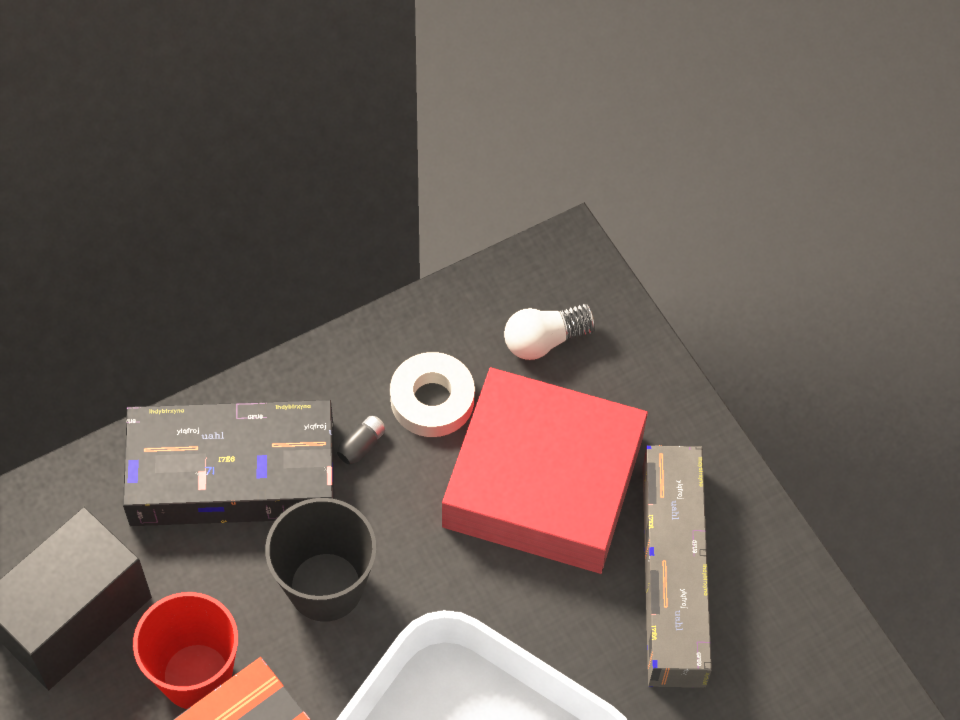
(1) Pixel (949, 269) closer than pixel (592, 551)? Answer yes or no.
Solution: no
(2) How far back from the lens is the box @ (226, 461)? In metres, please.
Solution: 1.58
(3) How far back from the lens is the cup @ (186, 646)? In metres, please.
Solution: 1.54
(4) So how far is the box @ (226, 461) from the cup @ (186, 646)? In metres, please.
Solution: 0.15
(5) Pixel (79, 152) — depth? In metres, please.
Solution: 1.89
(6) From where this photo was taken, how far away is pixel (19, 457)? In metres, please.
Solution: 2.29
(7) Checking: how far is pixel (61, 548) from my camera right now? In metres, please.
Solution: 1.50
